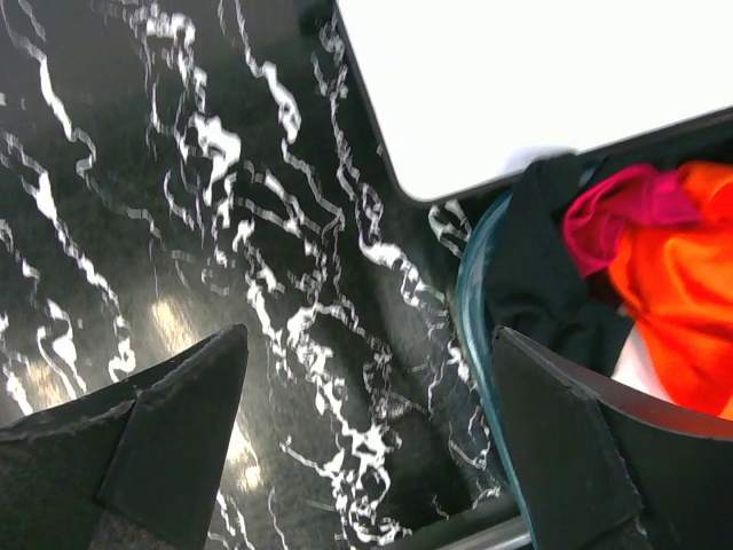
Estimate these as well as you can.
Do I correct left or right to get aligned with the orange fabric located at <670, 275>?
right
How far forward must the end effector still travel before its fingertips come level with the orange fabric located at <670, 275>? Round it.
around 7 cm
